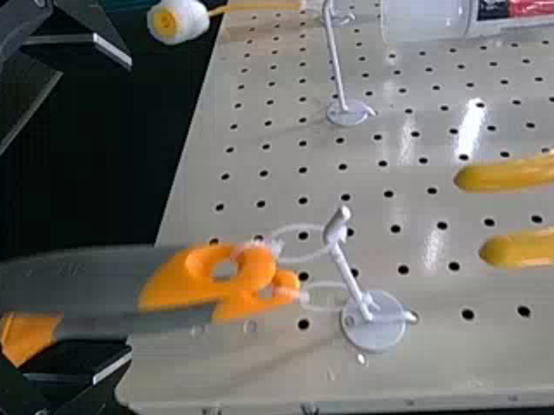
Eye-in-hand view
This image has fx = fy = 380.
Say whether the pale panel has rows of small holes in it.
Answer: Yes, the panel is covered in rows of small holes.
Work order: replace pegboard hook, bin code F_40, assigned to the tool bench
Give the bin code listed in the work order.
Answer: F_40
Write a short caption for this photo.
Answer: Gripper holding an orange and grey tool by a pegboard
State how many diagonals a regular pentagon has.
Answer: A regular pentagon has five diagonals.
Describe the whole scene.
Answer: A pale pegboard with rows of small holes has white hooks with round bases mounted on it. An orange and grey object with loops of thin white material at its end is near one of the hooks, with dark gripper parts at the left edge. Two rounded yellow ends come in from the right, and part of a clear container with a dark and red label shows at the top.
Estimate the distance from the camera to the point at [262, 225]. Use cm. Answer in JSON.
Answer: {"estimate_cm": 25}
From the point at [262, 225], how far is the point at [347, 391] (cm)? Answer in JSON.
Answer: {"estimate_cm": 11}
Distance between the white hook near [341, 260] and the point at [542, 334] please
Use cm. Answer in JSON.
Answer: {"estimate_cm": 12}
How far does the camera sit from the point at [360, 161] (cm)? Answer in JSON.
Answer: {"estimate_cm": 27}
